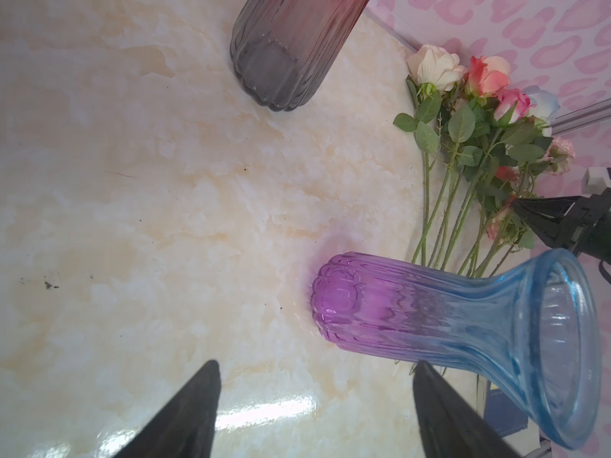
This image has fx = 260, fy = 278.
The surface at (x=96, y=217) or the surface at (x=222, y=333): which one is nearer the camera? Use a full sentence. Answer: Of the surface at (x=96, y=217) and the surface at (x=222, y=333), the lower depth value goes to the surface at (x=96, y=217).
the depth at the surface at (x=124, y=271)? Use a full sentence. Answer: Relative to the camera, the surface at (x=124, y=271) sits at a depth of 225 millimetres.
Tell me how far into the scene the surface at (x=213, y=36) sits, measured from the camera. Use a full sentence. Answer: The camera sees the surface at (x=213, y=36) at a depth of 284 millimetres.
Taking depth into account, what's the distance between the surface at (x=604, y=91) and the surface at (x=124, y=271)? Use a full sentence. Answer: distance from the surface at (x=604, y=91) to the surface at (x=124, y=271) is roughly 937 millimetres
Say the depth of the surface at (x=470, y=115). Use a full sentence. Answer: From the lens, the surface at (x=470, y=115) is about 427 millimetres away.
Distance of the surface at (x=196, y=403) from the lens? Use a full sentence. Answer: In this image, the depth of the surface at (x=196, y=403) is roughly 76 millimetres.
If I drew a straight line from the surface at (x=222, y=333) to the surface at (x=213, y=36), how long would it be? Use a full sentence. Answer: The surface at (x=222, y=333) and the surface at (x=213, y=36) sit about 295 millimetres from each other.
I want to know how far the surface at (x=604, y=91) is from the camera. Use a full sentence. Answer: The picture puts the surface at (x=604, y=91) at a depth of 546 millimetres.
